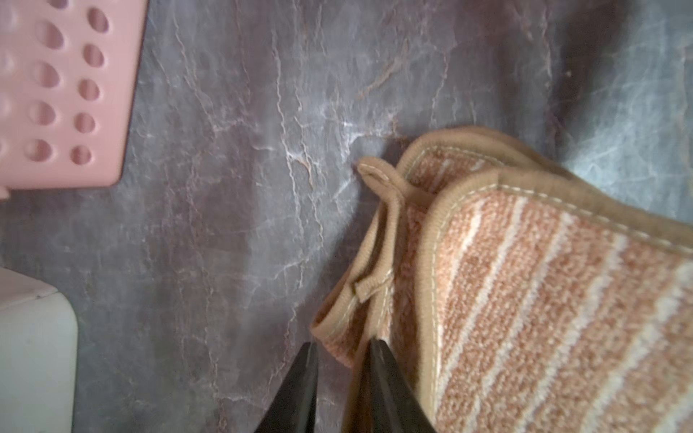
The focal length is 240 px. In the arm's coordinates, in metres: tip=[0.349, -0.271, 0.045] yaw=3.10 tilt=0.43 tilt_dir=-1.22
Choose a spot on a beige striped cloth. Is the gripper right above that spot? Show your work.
Beige striped cloth: at (521, 286)
Spot straight below the gripper: (350, 331)
Gap right in the image ≈ 0.065 m
Gap up in the image ≈ 0.026 m
Image right, in the arm's axes = (cos(yaw), sin(yaw)) = (cos(3.10), sin(3.10)) = (-0.999, 0.042)
Image up, in the arm's axes = (-sin(yaw), cos(yaw)) = (-0.042, -0.999)
Move = gap right × image right + gap up × image up = 0.065 × (-0.999, 0.042) + 0.026 × (-0.042, -0.999) = (-0.066, -0.023) m
Target = tip + move = (0.349, -0.271) + (-0.066, -0.023) = (0.283, -0.294) m
Length of the move = √((-0.066)² + (-0.023)²) = 0.070 m
Lined up (within 0.02 m)? 0.070 ≥ 0.02, so no
